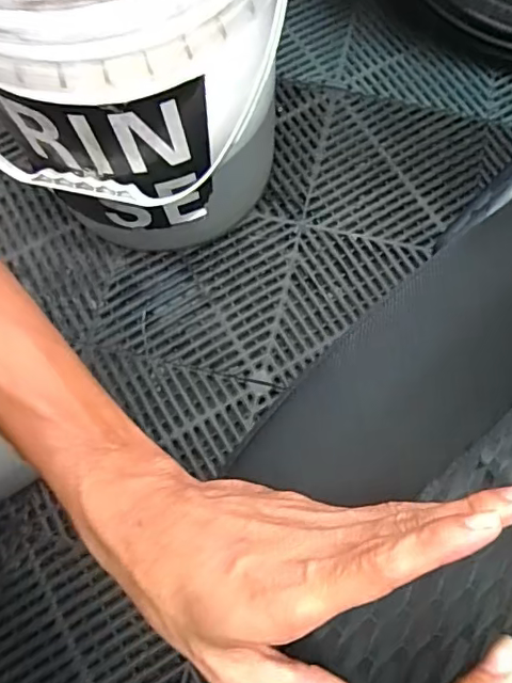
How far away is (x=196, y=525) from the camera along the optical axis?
0.916 ft

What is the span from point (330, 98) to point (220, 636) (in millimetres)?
676

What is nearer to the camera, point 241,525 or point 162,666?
point 241,525

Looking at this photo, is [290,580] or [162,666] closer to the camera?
[290,580]

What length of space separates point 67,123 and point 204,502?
0.326m

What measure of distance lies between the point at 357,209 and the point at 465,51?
275mm

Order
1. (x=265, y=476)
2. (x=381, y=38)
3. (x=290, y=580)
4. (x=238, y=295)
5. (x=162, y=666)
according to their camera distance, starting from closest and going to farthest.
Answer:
(x=290, y=580) < (x=265, y=476) < (x=162, y=666) < (x=238, y=295) < (x=381, y=38)

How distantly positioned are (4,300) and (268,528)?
194 mm

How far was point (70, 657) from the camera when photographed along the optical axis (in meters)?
0.585

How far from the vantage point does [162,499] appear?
11.48 inches

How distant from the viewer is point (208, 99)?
18.68 inches

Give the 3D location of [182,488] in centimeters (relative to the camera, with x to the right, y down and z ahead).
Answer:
(-3.4, 7.1, 30.0)

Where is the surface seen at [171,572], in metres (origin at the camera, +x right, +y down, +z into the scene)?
(-0.036, 0.100, 0.270)

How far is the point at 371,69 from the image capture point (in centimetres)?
76.9

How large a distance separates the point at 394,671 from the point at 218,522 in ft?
0.409

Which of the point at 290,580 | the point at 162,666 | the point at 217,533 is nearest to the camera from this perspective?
the point at 290,580

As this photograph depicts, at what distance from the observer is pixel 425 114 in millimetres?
747

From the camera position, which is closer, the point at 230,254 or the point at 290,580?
the point at 290,580

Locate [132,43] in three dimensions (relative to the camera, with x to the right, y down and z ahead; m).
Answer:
(-0.079, -0.195, 0.392)

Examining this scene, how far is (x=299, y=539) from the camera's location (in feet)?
0.862

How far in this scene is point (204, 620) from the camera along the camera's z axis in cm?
25.7

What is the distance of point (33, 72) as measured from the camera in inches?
16.02

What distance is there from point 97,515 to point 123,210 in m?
0.387
